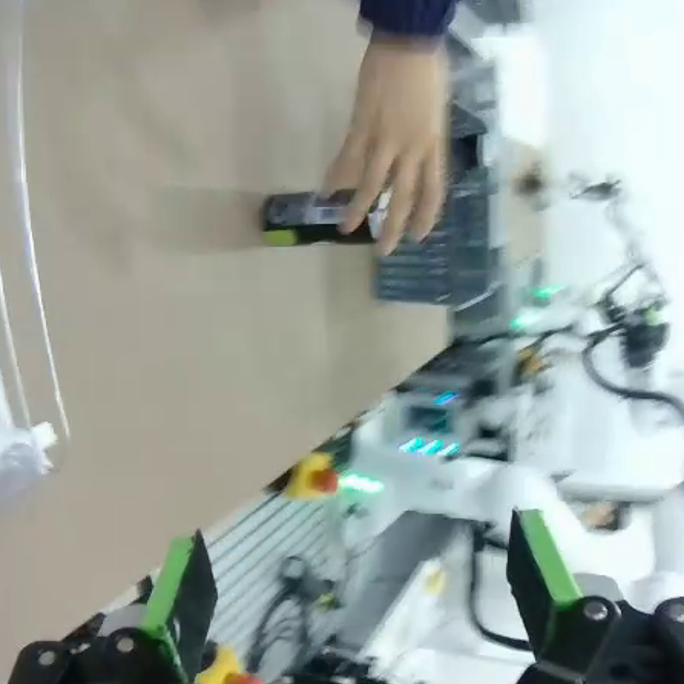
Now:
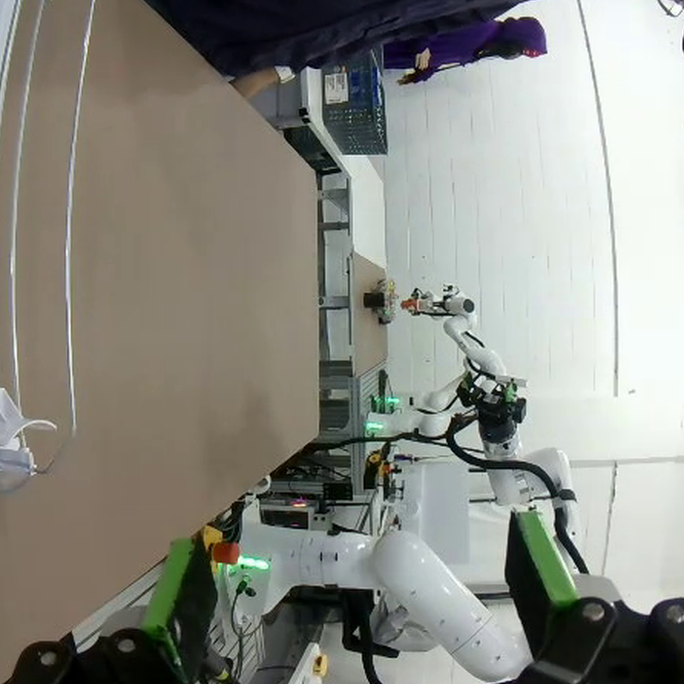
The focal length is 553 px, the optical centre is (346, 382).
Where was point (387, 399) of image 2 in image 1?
[541, 290]
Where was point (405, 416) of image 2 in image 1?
[560, 310]
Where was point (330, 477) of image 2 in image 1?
[477, 372]
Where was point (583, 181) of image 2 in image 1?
out of view
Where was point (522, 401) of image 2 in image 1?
[664, 325]
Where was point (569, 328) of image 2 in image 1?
out of view
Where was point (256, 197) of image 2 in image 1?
[353, 101]
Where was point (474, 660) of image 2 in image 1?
hidden
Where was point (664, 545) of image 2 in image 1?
out of view
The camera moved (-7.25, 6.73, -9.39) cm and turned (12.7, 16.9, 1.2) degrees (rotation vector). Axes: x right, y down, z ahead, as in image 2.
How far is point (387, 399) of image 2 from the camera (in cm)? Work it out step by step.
In image 1: (541, 290)
Lens distortion: too large to triangulate
Depth by eye ≈ 339.8 cm
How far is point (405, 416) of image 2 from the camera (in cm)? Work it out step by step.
In image 1: (560, 310)
Lens distortion: too large to triangulate
Depth by eye ≈ 370.9 cm
